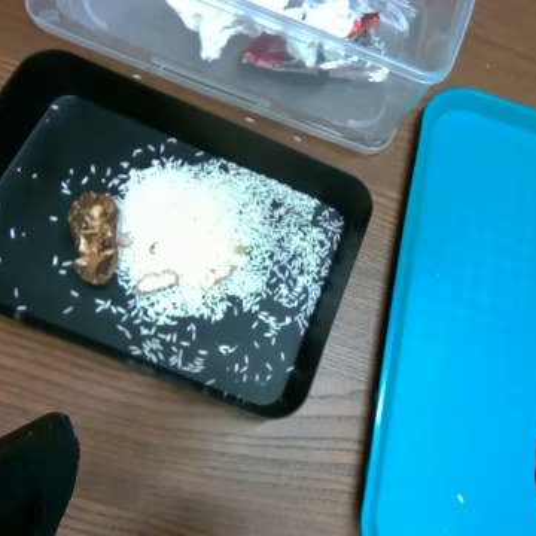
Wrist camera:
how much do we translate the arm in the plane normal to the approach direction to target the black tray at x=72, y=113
18.3 cm left and 1.7 cm up should do it.

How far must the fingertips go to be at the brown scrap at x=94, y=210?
I'd put it at 28.2 cm.

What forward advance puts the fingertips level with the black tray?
About 31.4 cm along the axis.

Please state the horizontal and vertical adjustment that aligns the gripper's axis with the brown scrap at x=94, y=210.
The in-plane displacement from the gripper axis to the brown scrap at x=94, y=210 amounts to 14.6 cm left and 3.5 cm down.

